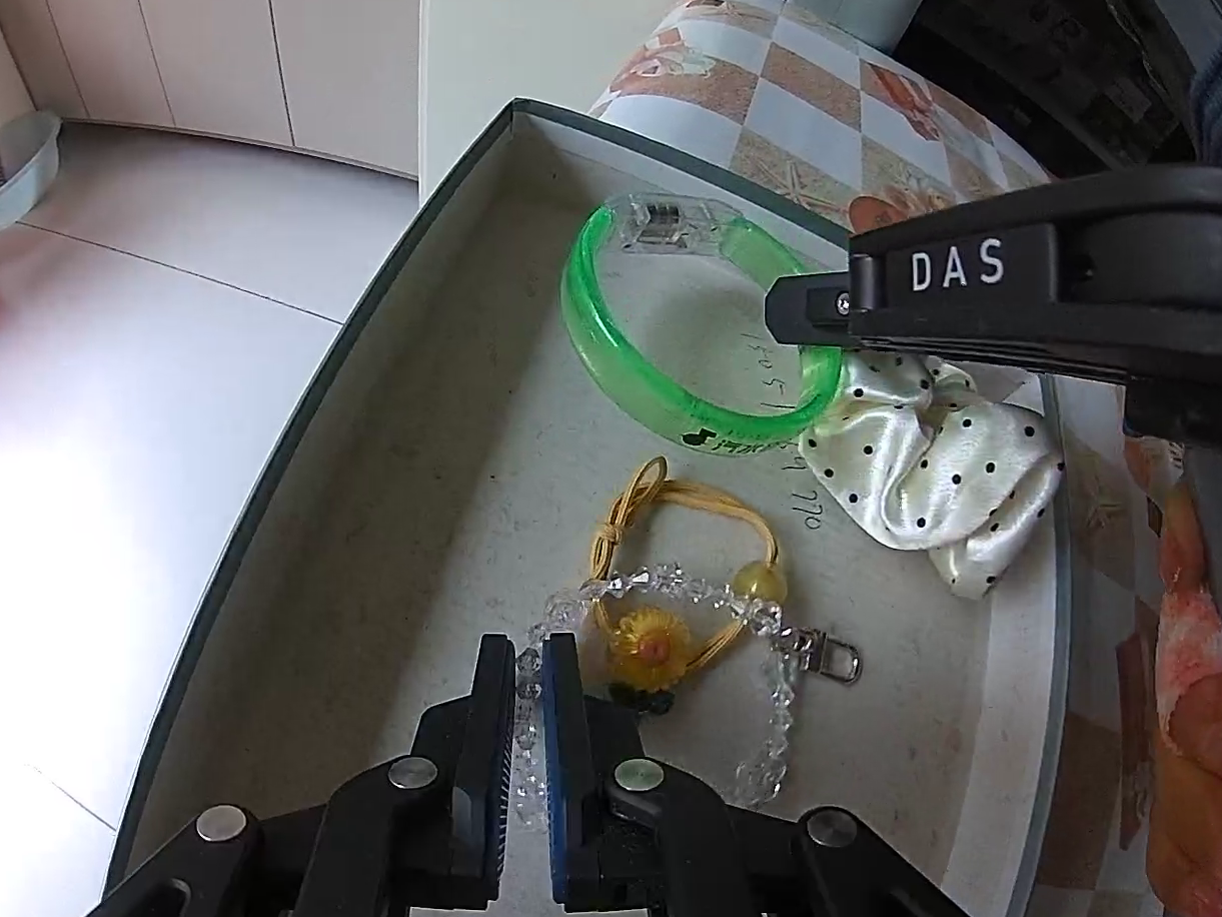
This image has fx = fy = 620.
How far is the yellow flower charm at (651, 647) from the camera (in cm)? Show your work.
Real span ~ 1.9 cm
Endpoints: (651, 607), (651, 691)
Span in pixels = 691 - 607 = 84 px
Distance from the camera = focal length * real span / span in pixels = 620 * 1.9 / 84 = 14.0 cm
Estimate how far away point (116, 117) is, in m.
0.858
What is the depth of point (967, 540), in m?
0.133
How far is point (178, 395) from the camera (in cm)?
76.1
